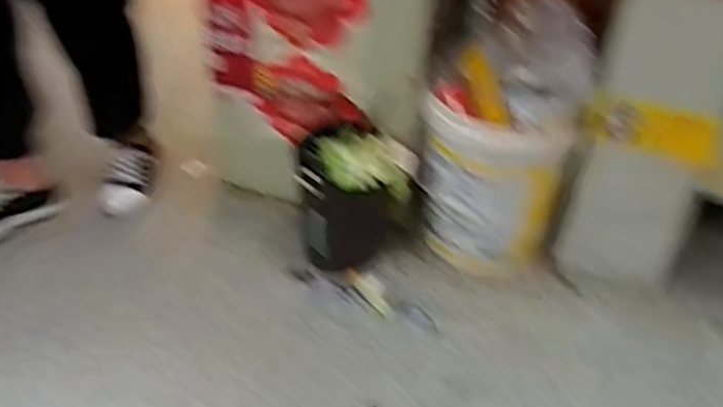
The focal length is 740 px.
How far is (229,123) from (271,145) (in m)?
0.100

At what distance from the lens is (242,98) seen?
1.451 metres

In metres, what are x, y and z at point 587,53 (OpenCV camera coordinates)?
(0.345, -0.229, 1.126)

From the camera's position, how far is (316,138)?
1.392m

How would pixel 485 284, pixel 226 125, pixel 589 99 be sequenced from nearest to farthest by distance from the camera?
pixel 589 99, pixel 485 284, pixel 226 125

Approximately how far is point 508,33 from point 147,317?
81.3 centimetres

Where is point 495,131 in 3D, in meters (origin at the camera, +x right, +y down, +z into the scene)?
(0.226, -0.122, 1.243)

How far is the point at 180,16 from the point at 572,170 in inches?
30.42

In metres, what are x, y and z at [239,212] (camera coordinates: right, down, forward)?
(-0.267, 0.020, 1.615)

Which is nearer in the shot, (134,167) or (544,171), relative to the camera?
(544,171)

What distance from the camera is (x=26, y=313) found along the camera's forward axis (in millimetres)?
1322

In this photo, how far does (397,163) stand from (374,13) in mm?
261

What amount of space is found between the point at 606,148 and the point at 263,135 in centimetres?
67.3

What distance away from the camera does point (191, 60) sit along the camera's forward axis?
145.1cm

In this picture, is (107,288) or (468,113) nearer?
(468,113)

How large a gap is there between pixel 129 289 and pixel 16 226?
0.315 meters

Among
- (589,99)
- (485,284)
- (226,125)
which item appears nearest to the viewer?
(589,99)

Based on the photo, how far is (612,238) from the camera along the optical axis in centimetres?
138.7

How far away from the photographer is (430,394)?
1.234 metres

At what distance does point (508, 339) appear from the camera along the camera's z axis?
1.294 metres

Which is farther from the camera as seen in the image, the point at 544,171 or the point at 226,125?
the point at 226,125

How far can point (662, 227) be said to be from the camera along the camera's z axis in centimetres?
133.7

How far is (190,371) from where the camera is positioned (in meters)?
1.298
